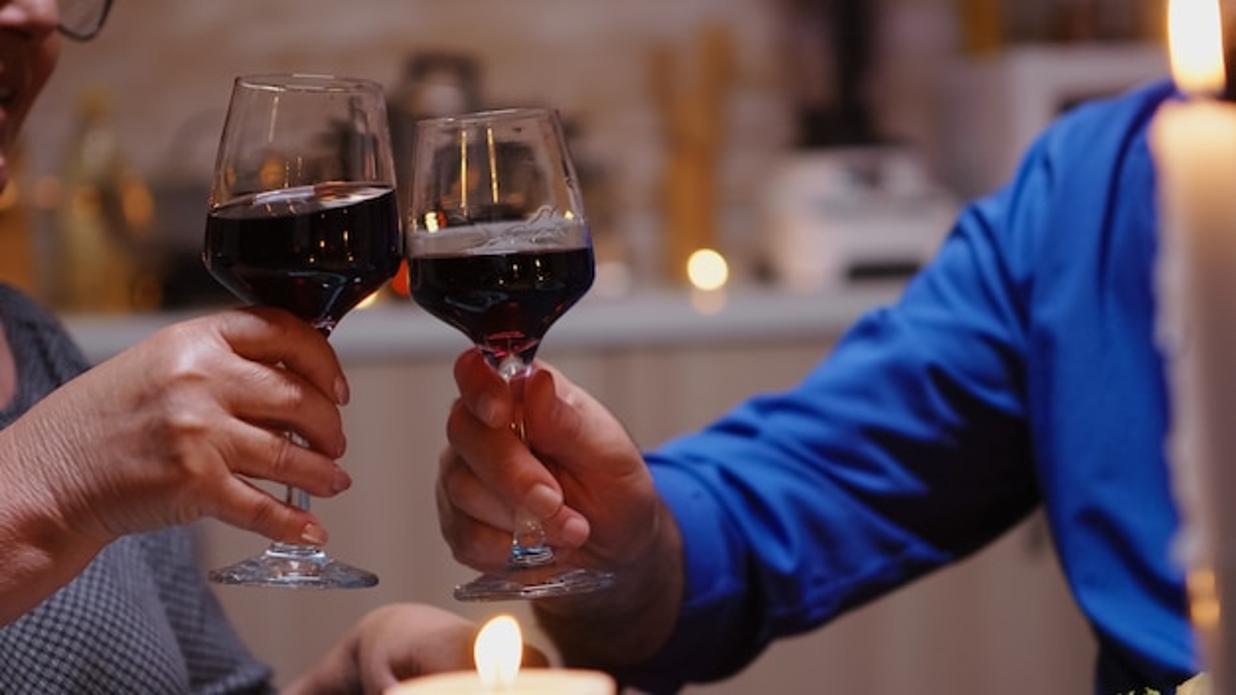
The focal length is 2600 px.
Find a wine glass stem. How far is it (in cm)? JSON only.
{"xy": [524, 520], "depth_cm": 114.6}
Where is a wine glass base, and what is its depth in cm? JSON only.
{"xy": [293, 569], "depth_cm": 108.8}
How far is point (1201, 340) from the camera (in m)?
0.651
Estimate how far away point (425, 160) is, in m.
1.111
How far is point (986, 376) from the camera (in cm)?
146.3
